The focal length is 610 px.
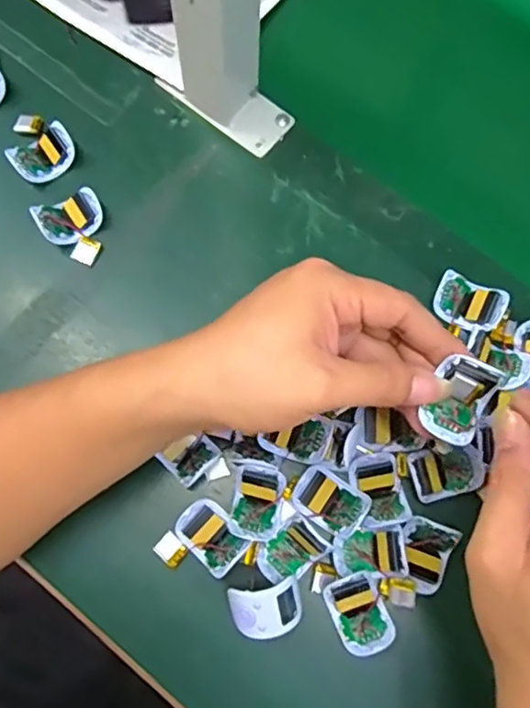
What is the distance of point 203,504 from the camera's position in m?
0.362

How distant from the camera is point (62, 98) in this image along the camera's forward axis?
0.435 meters

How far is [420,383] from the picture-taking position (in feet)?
0.976

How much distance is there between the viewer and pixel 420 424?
0.305 m

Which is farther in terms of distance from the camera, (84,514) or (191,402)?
(84,514)

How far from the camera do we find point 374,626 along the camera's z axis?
34.5cm

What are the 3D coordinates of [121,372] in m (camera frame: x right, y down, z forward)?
(-0.069, 0.009, 0.292)

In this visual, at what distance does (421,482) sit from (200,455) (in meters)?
0.131

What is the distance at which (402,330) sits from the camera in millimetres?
300

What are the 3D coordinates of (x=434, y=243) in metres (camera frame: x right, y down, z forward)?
(0.112, -0.073, 0.411)

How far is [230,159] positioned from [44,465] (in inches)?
9.61

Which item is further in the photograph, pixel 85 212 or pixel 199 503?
pixel 85 212

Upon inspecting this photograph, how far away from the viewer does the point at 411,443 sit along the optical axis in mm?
371

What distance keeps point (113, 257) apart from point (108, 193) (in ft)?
0.150

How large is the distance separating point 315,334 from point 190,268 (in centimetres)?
15.8

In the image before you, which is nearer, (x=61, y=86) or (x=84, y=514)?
(x=84, y=514)

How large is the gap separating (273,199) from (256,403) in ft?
0.631

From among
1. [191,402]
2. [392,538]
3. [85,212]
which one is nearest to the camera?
[191,402]

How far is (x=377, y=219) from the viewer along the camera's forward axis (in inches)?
16.35

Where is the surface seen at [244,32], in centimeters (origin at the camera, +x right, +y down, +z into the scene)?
(-1.2, -18.9, 36.6)

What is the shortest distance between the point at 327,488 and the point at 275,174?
0.214 m

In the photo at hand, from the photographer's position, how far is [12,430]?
0.294 m

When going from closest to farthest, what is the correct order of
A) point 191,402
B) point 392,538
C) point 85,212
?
point 191,402
point 392,538
point 85,212
